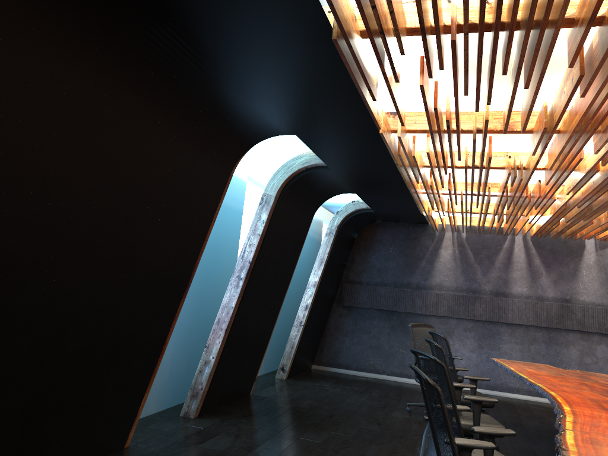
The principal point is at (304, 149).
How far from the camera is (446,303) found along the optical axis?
1018 cm

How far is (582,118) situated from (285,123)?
7.95 ft

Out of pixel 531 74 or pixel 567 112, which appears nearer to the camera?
pixel 531 74

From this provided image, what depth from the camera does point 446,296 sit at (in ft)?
33.5

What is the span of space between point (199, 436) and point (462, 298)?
20.7 feet

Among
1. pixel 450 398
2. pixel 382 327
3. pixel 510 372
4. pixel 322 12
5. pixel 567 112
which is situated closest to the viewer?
pixel 322 12

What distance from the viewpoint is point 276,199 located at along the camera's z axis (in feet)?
21.6

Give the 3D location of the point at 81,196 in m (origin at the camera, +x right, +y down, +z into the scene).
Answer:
(-1.47, 0.31, 3.44)

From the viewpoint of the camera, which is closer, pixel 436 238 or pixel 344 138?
pixel 344 138

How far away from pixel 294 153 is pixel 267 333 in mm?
2672

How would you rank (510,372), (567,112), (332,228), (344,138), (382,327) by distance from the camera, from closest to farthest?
(567,112) → (344,138) → (510,372) → (332,228) → (382,327)

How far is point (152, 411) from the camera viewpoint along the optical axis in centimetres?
609

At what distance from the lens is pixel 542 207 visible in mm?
6959

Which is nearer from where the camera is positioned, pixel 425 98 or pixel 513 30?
pixel 513 30

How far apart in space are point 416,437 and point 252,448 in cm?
212

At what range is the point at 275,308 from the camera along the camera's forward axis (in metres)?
7.54

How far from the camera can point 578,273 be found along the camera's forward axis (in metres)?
9.68

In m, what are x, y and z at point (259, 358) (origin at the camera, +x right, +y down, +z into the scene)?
(-0.64, 3.01, 7.52)

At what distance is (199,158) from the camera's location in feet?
15.2

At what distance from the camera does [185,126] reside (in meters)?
4.24

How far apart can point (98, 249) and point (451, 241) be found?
816 cm

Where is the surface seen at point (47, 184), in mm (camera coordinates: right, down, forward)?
(-1553, 209, 3157)

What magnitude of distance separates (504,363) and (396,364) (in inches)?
125
